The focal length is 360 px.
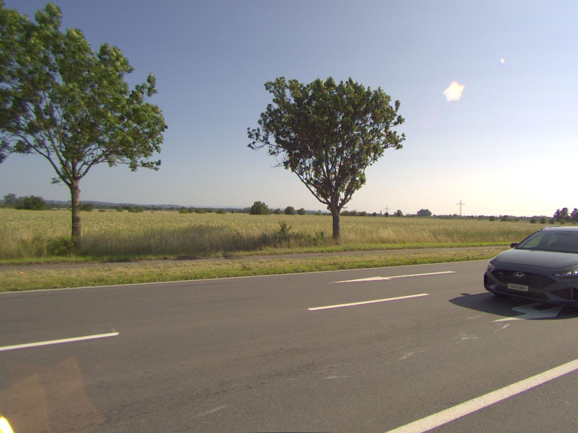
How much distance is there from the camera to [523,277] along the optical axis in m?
6.56

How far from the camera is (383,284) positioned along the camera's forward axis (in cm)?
818

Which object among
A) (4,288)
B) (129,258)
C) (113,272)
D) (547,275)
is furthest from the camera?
(129,258)

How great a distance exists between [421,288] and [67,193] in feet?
49.3

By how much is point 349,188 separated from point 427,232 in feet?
32.0

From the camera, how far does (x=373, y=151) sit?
19.4 meters

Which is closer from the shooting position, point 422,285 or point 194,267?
point 422,285

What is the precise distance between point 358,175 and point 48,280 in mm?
18745

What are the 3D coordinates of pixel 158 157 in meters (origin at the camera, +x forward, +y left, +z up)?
(17.43, 6.39, 2.75)

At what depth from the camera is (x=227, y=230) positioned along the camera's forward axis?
2267 cm

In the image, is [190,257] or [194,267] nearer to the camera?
[194,267]

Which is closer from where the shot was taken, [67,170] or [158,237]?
[67,170]

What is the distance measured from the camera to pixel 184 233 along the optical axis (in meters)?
20.6

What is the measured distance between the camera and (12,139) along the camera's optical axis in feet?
50.2

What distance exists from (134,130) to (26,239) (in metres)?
6.19

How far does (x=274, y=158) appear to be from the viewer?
865 inches

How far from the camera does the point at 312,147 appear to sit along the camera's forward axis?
75.5 ft

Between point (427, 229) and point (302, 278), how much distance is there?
23.1 meters

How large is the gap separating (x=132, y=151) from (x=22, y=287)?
41.8 ft

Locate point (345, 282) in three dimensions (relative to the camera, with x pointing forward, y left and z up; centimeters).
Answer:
(854, -136, -152)

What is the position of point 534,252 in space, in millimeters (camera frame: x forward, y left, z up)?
(6812, -4734, -666)

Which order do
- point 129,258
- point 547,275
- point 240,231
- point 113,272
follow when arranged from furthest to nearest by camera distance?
point 240,231 > point 129,258 > point 113,272 > point 547,275

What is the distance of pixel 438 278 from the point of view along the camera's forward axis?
29.9 ft
